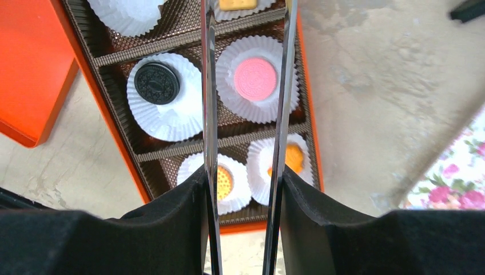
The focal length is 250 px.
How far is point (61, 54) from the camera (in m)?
0.28
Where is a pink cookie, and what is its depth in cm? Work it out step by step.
Pixel: (255, 74)
Endpoints: (255, 58), (255, 101)
Apparent size = 101 - 58 = 43 px
Physical size ~ 4.4 cm
Distance = focal length * physical size / apparent size = 250 * 4.4 / 43 = 25.6 cm
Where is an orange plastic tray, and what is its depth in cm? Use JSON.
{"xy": [39, 65], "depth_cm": 28.4}
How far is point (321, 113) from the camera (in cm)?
28.0
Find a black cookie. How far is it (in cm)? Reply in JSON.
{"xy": [157, 86], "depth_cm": 25.8}
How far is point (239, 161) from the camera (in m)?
0.29
